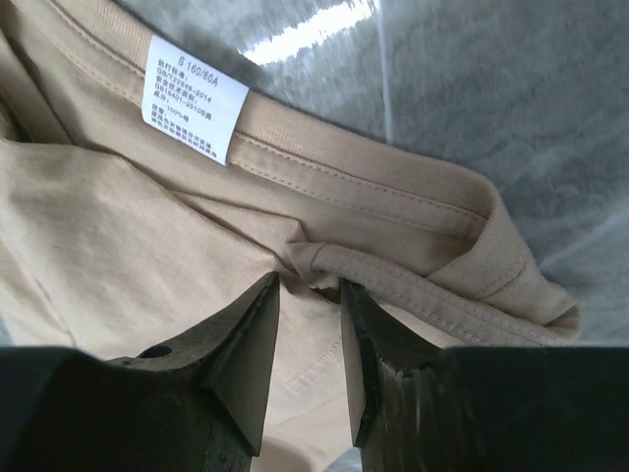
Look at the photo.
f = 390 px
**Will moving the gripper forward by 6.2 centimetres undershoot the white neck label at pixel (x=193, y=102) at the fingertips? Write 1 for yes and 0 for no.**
0

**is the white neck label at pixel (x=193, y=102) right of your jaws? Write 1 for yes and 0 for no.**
0

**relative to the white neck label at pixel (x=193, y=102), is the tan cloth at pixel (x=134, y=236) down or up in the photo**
Down.

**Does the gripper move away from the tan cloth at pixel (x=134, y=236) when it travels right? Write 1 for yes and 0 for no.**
1

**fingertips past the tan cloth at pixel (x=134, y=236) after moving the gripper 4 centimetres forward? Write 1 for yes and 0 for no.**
1

